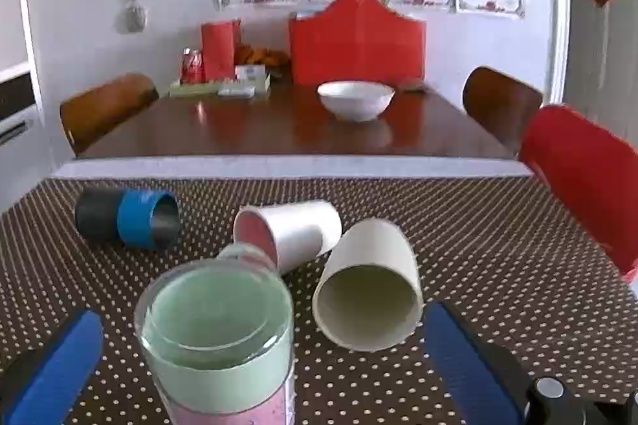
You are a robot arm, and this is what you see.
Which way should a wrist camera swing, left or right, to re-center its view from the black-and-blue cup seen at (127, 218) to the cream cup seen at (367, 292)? right
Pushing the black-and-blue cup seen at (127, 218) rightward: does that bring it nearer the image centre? yes
